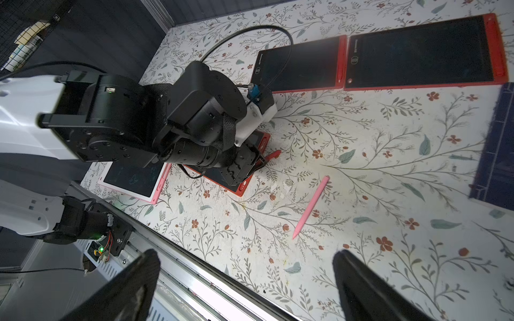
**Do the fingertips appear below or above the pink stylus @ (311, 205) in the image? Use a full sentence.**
The fingertips appear below the pink stylus @ (311, 205) in the image.

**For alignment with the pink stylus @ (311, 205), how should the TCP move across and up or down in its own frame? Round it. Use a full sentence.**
In the end effector's frame, pointing the fingers straight at the pink stylus @ (311, 205) calls for a shift of 4 in to the right and 5 in down.

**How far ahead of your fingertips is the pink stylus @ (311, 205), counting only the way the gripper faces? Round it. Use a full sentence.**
The approach depth from the fingertips to the pink stylus @ (311, 205) is about 7 in.

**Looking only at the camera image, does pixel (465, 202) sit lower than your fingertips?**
No.

